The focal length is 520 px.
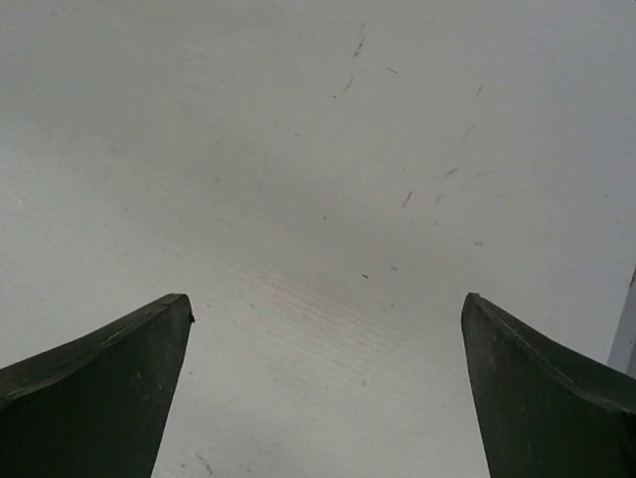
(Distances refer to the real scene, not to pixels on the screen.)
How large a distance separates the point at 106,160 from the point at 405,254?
0.736 ft

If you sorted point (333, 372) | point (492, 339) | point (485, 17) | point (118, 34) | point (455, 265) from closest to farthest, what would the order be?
1. point (492, 339)
2. point (333, 372)
3. point (455, 265)
4. point (118, 34)
5. point (485, 17)

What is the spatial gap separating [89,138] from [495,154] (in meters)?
0.306

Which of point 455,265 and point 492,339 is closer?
point 492,339

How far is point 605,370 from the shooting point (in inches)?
3.47

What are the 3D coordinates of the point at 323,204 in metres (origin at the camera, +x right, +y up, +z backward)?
(0.004, 0.025, -0.380)

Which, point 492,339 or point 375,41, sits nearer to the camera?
point 492,339

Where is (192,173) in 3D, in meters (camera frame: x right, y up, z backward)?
(-0.090, 0.047, -0.376)

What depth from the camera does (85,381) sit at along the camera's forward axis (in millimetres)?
93

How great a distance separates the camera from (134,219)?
36.4 cm

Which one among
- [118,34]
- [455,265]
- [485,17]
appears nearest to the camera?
[455,265]

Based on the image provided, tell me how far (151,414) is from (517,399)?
0.273ft

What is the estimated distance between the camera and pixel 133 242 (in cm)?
35.9

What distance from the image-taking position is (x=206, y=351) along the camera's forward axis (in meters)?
0.344

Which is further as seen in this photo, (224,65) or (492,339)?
(224,65)

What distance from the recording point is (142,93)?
390 millimetres

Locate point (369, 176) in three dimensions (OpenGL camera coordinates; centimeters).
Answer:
(3.9, 4.7, -38.9)

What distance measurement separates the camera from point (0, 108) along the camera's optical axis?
0.377 metres

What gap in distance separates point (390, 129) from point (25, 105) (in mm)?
267

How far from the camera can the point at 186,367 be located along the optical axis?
0.340 metres

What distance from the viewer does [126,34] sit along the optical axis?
0.402 metres

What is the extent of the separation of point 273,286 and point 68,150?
175 mm

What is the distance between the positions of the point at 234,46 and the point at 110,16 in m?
0.096
